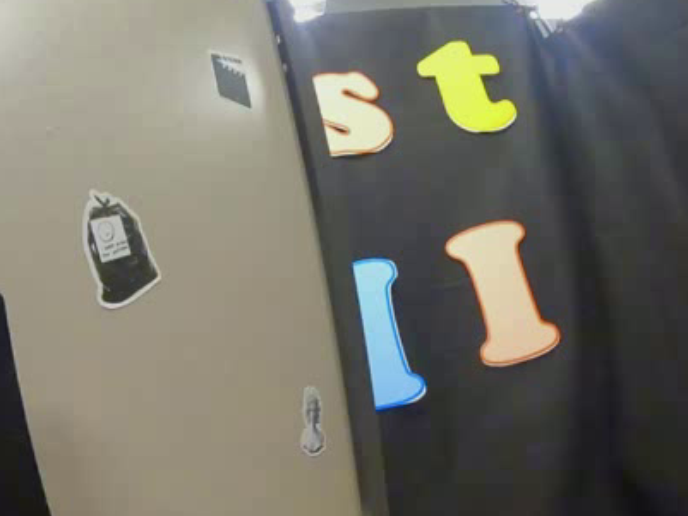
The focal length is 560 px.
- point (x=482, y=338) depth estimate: 933 millimetres
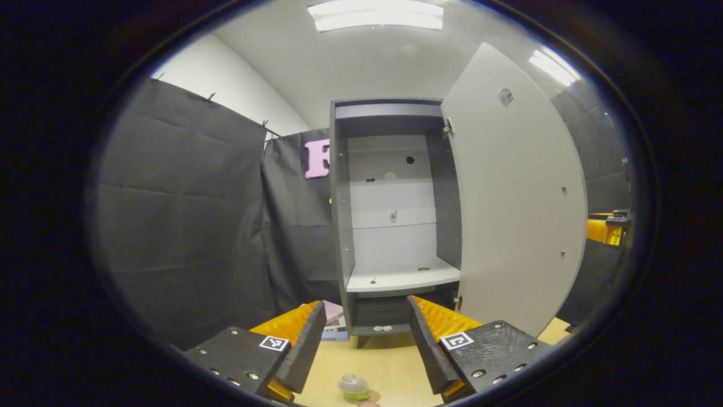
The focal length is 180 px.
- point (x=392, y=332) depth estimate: 474 millimetres
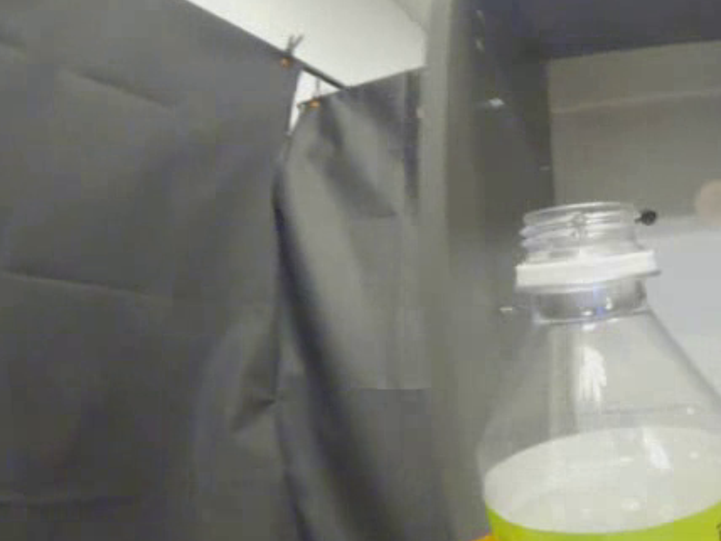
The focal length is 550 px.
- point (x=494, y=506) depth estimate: 108 millimetres
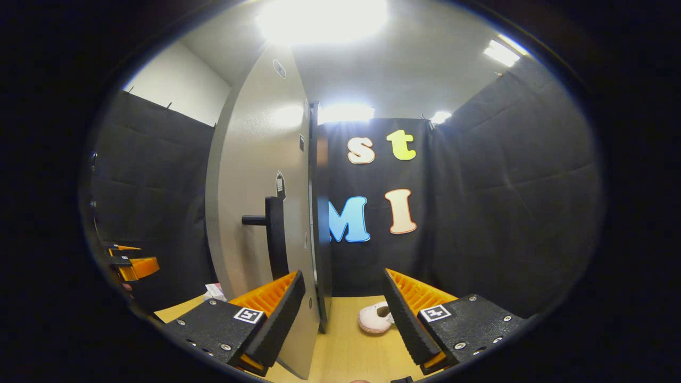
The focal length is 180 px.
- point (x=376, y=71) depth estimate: 1347 millimetres
